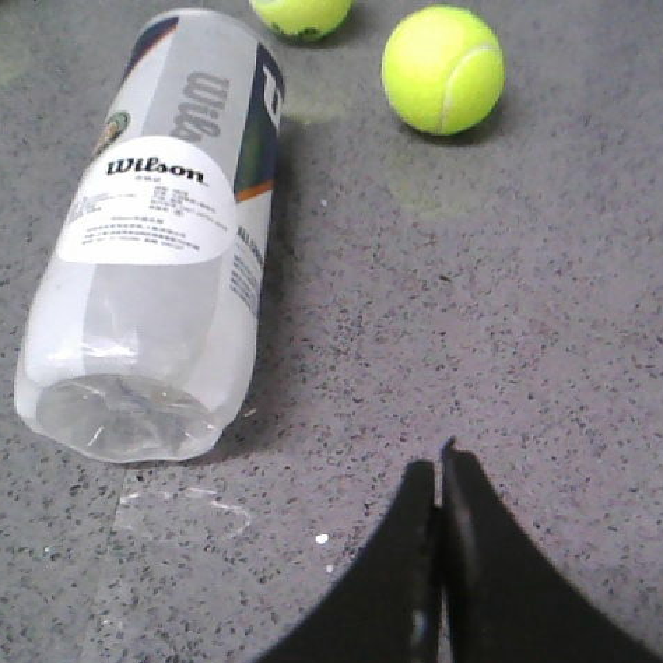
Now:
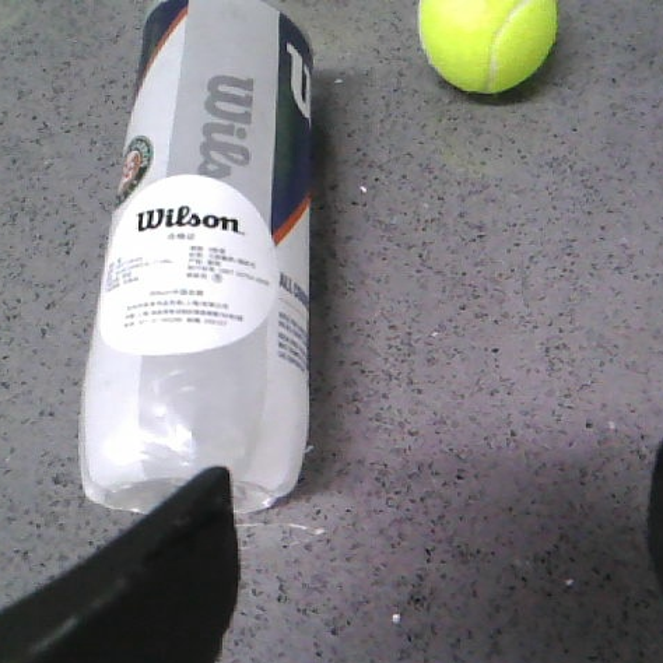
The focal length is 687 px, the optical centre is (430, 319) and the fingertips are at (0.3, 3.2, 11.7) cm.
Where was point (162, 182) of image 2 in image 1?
[135, 140]
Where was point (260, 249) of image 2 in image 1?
[222, 201]
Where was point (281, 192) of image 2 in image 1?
[247, 168]
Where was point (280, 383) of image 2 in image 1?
[229, 312]
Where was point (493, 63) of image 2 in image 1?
[446, 100]
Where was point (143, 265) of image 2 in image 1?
[108, 198]
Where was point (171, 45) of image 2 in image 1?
[157, 51]
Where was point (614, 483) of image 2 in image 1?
[555, 447]
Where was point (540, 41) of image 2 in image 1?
[489, 85]
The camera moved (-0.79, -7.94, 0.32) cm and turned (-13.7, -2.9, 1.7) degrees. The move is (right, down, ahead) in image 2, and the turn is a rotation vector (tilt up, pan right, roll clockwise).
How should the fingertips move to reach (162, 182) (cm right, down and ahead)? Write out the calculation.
In image 1: (135, 140)
Lens distortion: small
With the camera's turn undone = (135, 140) rotated by (13.7, 2.9, -1.7) degrees = (142, -35)
Shift in y = -35 - 182 = -217 px
Pixels from centre = -35 - 319 = -354 px
Depth = (focal length × move down - pixels from centre × move ahead) / shift = (687 × (-7.94) - (-354) × 0.32) / (-217) = (-5454.78 - (-113.28)) / (-217) = -5341.5 / (-217) = 24.6 cm
Right of the camera = (x - centre x) × depth / focal length = (162 - 430) × 24.6 / 687 = -9.6 cm
Down from the camera = (y - centre y) × depth / focal length = (182 - 319) × 24.6 / 687 = -4.9 cm
From the fingertips = (right, down, depth) - fingertips = (-9.6, -4.9, 24.6) - (0.3, 3.2, 11.7) = (-9.9, -8.1, 12.9) cm
Would closing now pinch that exact spot? no
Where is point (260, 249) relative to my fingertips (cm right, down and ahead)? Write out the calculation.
In image 1: (222, 201)
Lens distortion: small
With the camera's turn undone = (222, 201) rotated by (13.7, 2.9, -1.7) degrees = (240, 31)
Shift in y = 31 - 249 = -218 px
Pixels from centre = 31 - 319 = -288 px
Depth = (focal length × move down - pixels from centre × move ahead) / shift = (687 × (-7.94) - (-288) × 0.32) / (-218) = (-5454.78 - (-92.16)) / (-218) = -5362.62 / (-218) = 24.6 cm
Right of the camera = (x - centre x) × depth / focal length = (260 - 430) × 24.6 / 687 = -6.1 cm
Down from the camera = (y - centre y) × depth / focal length = (249 - 319) × 24.6 / 687 = -2.5 cm
From the fingertips = (right, down, depth) - fingertips = (-6.1, -2.5, 24.6) - (0.3, 3.2, 11.7) = (-6.4, -5.7, 12.9) cm
Would closing now pinch that exact spot? no
